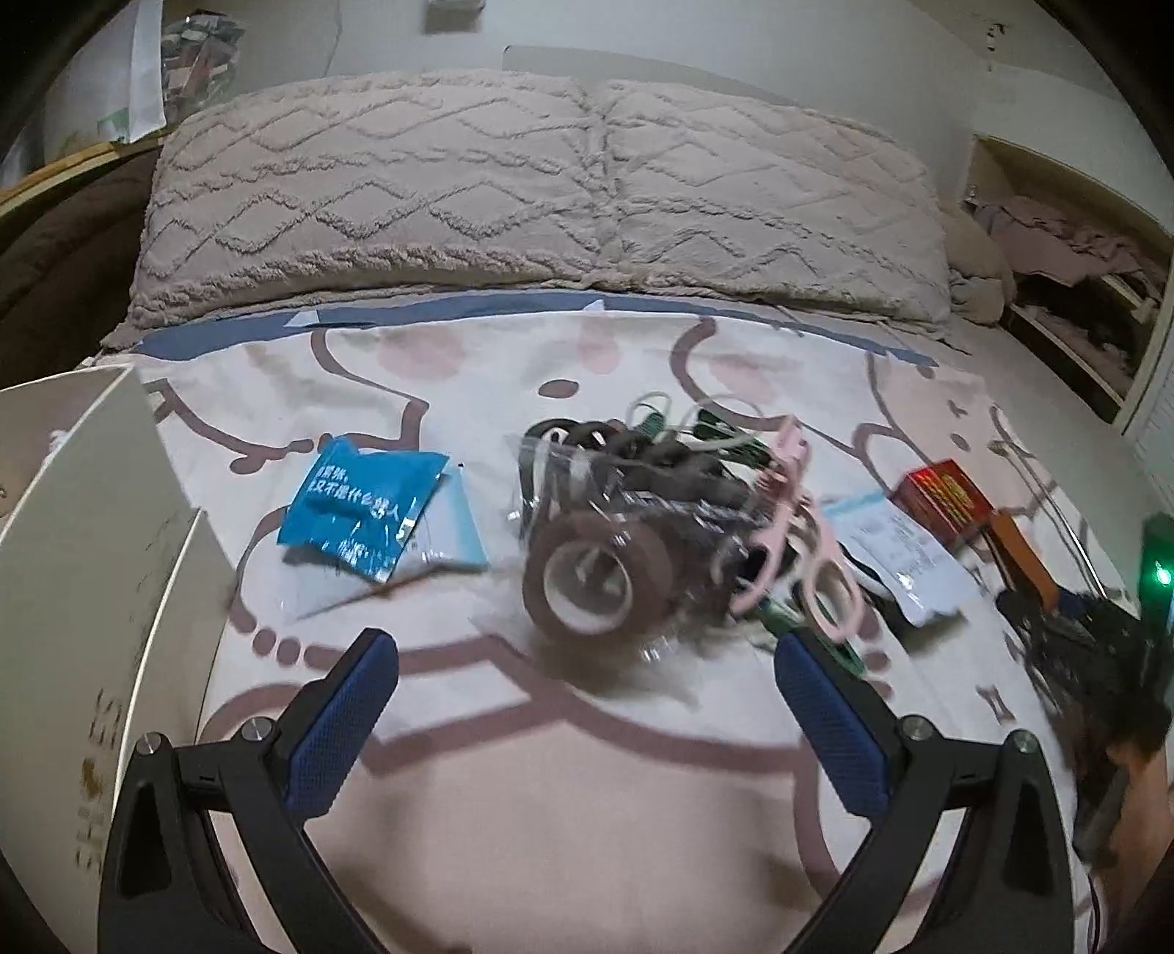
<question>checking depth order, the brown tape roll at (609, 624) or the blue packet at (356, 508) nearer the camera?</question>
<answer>brown tape roll</answer>
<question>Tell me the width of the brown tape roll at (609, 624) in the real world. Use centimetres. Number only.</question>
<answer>4.7</answer>
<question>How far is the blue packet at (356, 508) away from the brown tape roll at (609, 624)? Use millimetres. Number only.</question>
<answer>113</answer>
